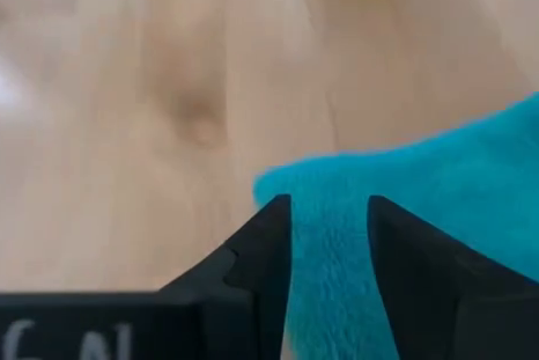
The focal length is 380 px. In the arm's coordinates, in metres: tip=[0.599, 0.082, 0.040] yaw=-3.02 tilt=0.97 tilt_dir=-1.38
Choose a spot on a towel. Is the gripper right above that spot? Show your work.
Towel: pixel (534, 182)
Where the gripper would land: (342, 253)
Error right in the picture ≈ 0.075 m
Error up in the picture ≈ 0.025 m
Picture right, in the arm's axes = (cos(yaw), sin(yaw)) = (cos(-3.02), sin(-3.02)) = (-0.993, -0.121)
Picture up, in the arm's axes = (-sin(yaw), cos(yaw)) = (0.121, -0.993)
Move = error right × picture right + error up × picture up = 0.075 × (-0.993, -0.121) + 0.025 × (0.121, -0.993) = (-0.071, -0.034) m
Target = tip + move = (0.599, 0.082) + (-0.071, -0.034) = (0.528, 0.048) m
Distance to move = √((-0.071)² + (-0.034)²) = 0.079 m
Lined up (within 0.02 m)? 0.079 ≥ 0.02, so no
